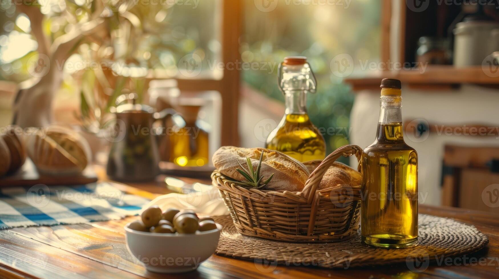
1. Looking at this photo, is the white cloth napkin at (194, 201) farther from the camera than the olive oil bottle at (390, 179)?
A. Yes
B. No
A
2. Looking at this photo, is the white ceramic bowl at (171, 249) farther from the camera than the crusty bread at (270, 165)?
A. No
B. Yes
A
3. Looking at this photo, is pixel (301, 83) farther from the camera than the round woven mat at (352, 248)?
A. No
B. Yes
B
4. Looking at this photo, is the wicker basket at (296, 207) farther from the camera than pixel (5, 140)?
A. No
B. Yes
A
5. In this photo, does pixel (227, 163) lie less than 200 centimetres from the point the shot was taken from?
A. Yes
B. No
A
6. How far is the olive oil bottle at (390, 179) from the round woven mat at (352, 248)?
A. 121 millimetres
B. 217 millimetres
A
